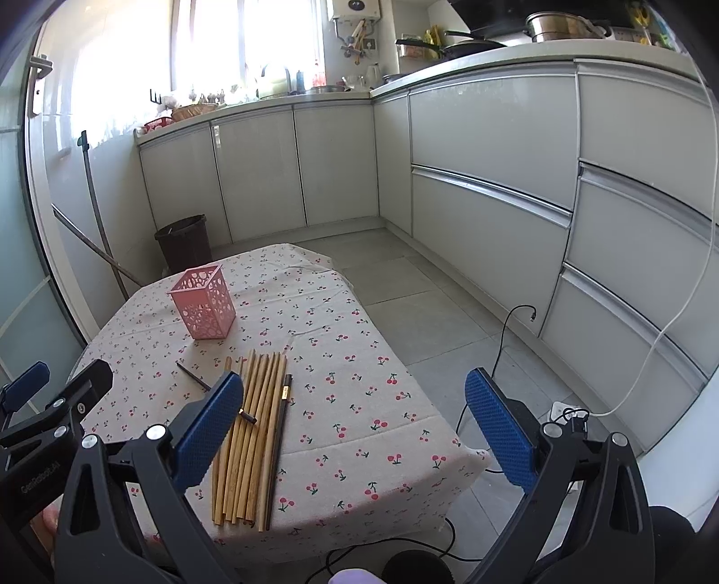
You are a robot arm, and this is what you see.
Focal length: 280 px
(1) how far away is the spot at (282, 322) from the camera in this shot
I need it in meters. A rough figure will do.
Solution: 0.44m.
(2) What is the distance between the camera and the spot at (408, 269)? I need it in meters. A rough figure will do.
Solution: Roughly 1.12m from the viewpoint.
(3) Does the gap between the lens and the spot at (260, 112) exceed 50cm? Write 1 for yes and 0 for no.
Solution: 1
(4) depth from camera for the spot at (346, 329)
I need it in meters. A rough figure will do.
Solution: The camera is 0.42m from the spot at (346, 329).
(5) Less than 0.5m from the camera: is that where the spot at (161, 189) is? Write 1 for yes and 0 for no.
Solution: 0
